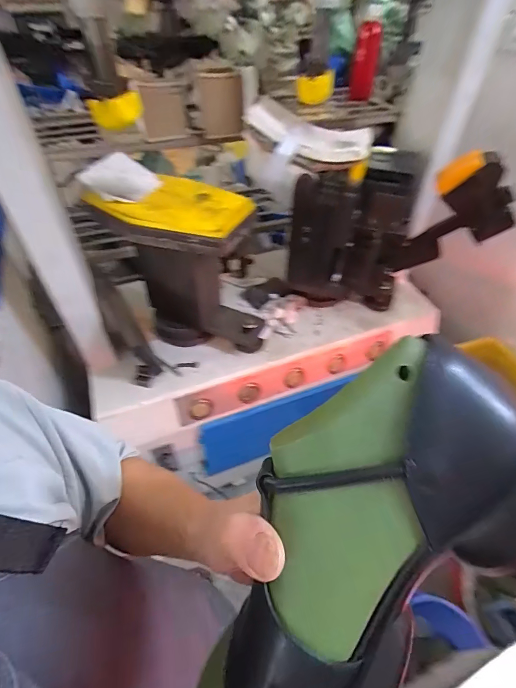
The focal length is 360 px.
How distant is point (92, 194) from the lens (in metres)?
0.777

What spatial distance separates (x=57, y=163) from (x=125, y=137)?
0.848 ft

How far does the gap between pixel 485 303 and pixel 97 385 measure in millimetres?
1408

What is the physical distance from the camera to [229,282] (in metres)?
1.187

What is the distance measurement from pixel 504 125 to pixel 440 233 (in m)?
0.452

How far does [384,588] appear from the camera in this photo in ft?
0.569

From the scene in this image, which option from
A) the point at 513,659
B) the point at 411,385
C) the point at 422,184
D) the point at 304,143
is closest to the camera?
the point at 411,385

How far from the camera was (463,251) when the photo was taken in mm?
1292

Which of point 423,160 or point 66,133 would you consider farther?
point 66,133

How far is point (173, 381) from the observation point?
0.944 m

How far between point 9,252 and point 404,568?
47.32 inches

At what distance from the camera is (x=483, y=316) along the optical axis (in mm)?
1427

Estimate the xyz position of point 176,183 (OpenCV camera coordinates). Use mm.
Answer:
(-190, -374, 838)

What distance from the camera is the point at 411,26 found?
0.662 m

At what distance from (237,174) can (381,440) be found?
1.893 metres

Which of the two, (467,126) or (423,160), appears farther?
(467,126)

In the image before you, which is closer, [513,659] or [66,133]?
[513,659]

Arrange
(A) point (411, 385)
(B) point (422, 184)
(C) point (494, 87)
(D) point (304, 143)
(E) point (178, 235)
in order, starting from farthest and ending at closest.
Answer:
1. (C) point (494, 87)
2. (B) point (422, 184)
3. (D) point (304, 143)
4. (E) point (178, 235)
5. (A) point (411, 385)

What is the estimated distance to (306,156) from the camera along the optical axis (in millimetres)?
846

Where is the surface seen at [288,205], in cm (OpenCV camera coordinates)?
(7.9, -35.3, 91.8)

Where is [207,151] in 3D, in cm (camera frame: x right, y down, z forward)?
(-32.5, -123.7, 231.0)

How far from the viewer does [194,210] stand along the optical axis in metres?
0.760

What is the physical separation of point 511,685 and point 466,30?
1119mm
